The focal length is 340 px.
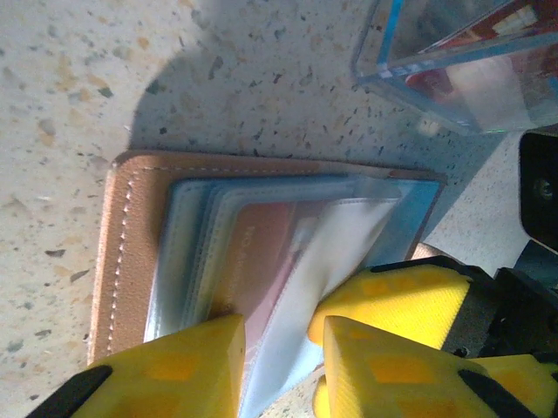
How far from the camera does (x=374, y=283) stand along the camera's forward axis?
0.457ft

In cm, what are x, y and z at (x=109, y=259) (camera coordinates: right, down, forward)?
(-3.5, 1.1, 7.1)

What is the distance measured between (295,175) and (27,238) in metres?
0.06

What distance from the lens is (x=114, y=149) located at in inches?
2.53

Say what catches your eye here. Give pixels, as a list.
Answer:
- clear plastic sheet (453,52)

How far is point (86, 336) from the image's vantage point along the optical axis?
0.08 metres

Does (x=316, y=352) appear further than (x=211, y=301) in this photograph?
Yes

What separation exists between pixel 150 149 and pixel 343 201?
0.06 metres

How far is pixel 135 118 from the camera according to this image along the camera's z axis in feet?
0.21

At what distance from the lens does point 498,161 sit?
0.776ft

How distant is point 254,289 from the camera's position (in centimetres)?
9.5

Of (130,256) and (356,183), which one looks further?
(356,183)

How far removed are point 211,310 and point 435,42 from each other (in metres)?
0.12

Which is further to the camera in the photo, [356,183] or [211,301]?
[356,183]

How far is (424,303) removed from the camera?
0.13 meters

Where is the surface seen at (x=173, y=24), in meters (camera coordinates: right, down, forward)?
(-0.019, -0.034, 0.061)

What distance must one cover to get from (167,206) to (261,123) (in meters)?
0.03

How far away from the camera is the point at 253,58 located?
2.96 inches
